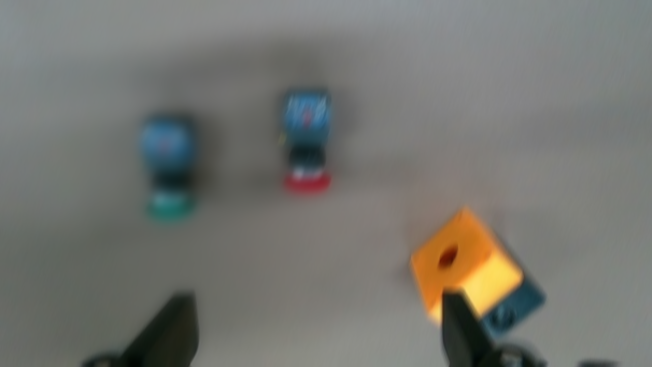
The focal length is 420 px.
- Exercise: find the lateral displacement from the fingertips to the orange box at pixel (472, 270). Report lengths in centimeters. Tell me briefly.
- Best guess: 10.7 cm to the right.
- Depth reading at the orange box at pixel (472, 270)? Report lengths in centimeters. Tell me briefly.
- 31.1 cm.
